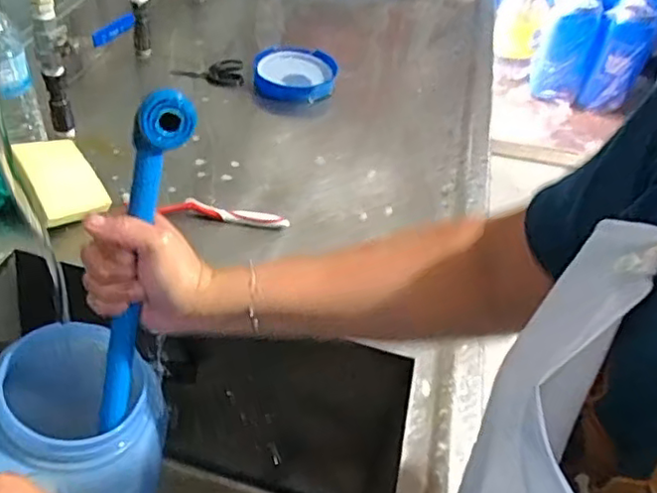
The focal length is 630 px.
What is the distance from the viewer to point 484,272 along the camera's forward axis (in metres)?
0.440

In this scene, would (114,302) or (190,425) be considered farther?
(190,425)

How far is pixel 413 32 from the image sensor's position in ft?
3.625

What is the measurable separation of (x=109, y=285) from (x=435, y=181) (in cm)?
47.2

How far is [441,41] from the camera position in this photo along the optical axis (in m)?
1.091

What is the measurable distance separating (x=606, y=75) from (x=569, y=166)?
1.859ft

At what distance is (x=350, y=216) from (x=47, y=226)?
337mm

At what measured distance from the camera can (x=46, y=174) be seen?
634 mm

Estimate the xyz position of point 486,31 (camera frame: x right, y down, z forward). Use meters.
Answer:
(0.271, -0.380, 1.135)

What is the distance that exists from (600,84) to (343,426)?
7.529 feet

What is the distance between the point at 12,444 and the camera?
17.13 inches

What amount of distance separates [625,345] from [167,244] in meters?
0.285

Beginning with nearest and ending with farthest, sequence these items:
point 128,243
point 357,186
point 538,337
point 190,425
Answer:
point 538,337, point 128,243, point 357,186, point 190,425

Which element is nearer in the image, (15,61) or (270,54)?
(15,61)

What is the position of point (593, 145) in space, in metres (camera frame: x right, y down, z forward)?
(0.960, -0.379, 2.466)

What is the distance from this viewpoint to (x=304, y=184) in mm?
768

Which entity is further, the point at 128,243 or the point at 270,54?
the point at 270,54

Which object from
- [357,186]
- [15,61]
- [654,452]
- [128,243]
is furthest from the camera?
[357,186]

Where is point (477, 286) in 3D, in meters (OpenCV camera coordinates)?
(0.097, 0.026, 0.442)

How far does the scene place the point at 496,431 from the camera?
0.995 feet

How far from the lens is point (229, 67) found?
3.022ft

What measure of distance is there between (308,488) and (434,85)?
612 mm

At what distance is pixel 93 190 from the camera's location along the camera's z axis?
66.2 centimetres
